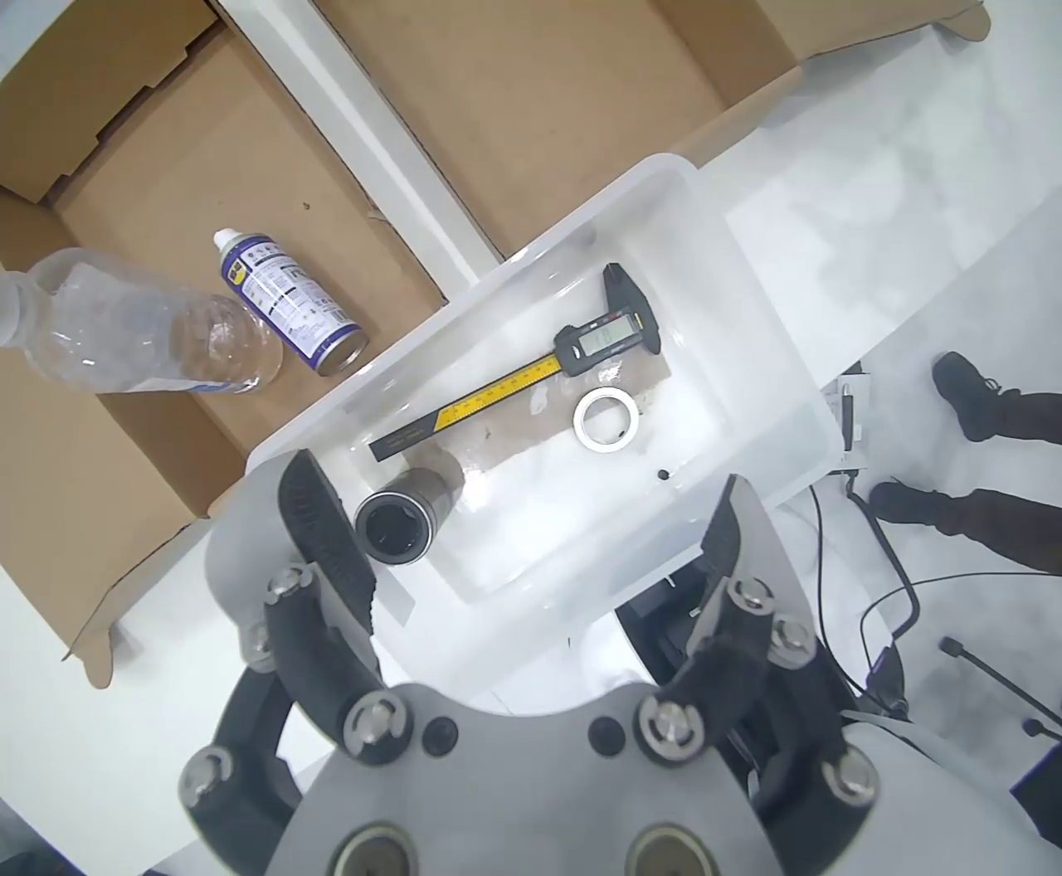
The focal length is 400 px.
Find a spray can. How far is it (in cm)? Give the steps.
Position in the image: (260, 272)
Edges: (262, 319), (306, 274)
Apparent size = √((306 − 262)² + (319 − 274)²) = 63 px
Physical size ≈ 4.2 cm
Depth = focal length × physical size ÷ apparent size = 400 × 4.2 ÷ 63 = 26.7 cm
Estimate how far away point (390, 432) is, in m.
0.310
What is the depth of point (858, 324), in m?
0.302
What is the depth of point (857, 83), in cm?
27.0
